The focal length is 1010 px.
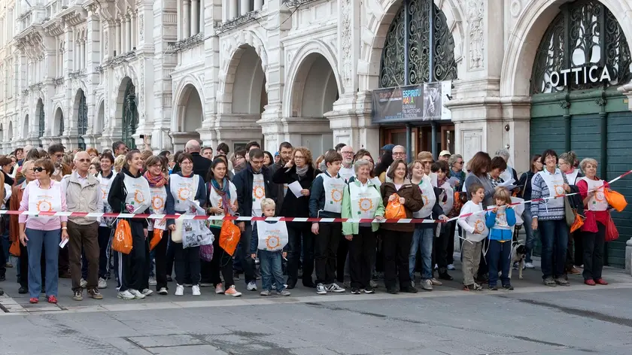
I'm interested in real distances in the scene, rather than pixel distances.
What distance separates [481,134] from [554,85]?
152cm

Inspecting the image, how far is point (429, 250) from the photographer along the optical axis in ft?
42.1

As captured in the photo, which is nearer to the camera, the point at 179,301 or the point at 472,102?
the point at 179,301

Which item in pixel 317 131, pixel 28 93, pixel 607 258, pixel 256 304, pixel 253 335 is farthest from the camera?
pixel 28 93

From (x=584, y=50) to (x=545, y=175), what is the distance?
9.66 ft

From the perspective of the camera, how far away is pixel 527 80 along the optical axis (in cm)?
1638

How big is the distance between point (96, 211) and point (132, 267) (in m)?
0.79

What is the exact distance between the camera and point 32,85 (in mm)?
55469

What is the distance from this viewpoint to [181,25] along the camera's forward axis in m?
32.7

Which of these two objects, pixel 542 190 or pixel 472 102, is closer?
pixel 542 190

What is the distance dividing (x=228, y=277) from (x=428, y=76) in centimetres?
832

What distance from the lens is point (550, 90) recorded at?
16016mm

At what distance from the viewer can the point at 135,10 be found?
37281mm

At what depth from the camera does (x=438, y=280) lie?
1366 centimetres

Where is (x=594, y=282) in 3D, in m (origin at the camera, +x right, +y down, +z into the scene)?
(3.60, 1.36, 13.10)

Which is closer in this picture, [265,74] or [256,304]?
[256,304]

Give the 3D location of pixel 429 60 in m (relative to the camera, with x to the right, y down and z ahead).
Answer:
(2.14, -2.21, 19.08)

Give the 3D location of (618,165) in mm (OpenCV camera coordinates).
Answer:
(4354, -168, 14531)

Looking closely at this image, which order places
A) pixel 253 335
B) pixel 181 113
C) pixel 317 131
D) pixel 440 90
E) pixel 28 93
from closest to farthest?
pixel 253 335 < pixel 440 90 < pixel 317 131 < pixel 181 113 < pixel 28 93

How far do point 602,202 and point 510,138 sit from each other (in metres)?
3.54

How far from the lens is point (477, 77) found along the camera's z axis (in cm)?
1680

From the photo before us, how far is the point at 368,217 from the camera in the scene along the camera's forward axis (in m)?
12.2

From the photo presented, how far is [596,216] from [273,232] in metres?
4.27
